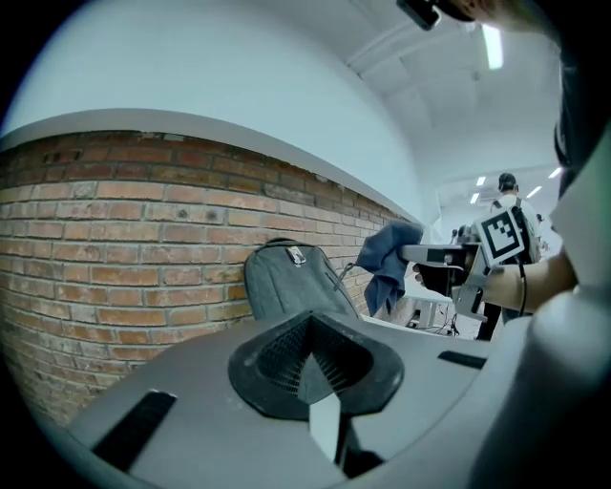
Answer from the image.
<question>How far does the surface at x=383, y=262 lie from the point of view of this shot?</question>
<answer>228 mm</answer>
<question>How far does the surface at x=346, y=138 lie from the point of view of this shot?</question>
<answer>553 mm</answer>
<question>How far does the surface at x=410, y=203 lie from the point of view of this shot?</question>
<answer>1164 mm</answer>
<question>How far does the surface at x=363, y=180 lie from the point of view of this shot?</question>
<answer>625 mm</answer>
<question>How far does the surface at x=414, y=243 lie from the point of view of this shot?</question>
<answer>207 mm</answer>
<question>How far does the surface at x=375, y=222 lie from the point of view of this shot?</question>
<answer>975 mm</answer>
